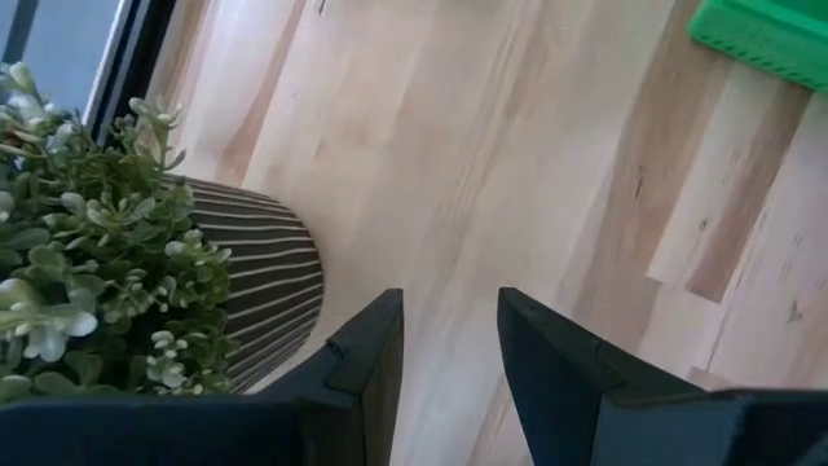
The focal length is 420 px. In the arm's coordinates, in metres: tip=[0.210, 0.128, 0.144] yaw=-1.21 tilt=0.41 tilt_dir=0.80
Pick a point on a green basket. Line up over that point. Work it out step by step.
Green basket: pixel (766, 31)
Going straight down, the gripper lands at: (479, 271)
Error right in the image: about 0.139 m
Error up in the image: about 0.119 m
Image right, in the arm's axes = (cos(yaw), sin(yaw)) = (cos(-1.21), sin(-1.21)) = (0.353, -0.936)
Image up, in the arm's axes = (-sin(yaw), cos(yaw)) = (0.936, 0.353)
Move = error right * image right + error up * image up = 0.139 * (0.353, -0.936) + 0.119 * (0.936, 0.353) = (0.160, -0.088) m
Target = tip + move = (0.210, 0.128) + (0.160, -0.088) = (0.370, 0.040) m
Length of the move = sqrt(0.160^2 + (-0.088)^2) = 0.183 m
Lined up to begin with (within 0.02 m)? 0.183 >= 0.02, so no
